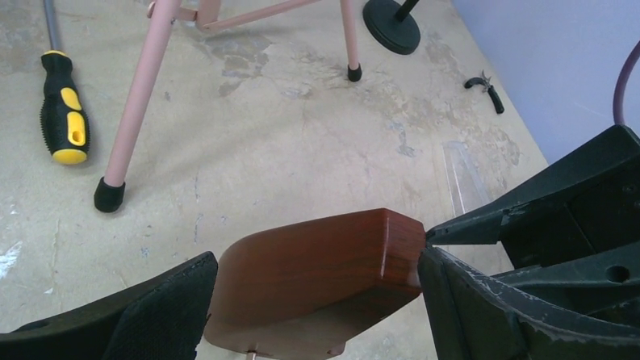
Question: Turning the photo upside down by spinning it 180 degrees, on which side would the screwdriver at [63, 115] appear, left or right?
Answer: right

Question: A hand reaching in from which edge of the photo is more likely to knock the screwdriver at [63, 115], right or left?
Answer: left

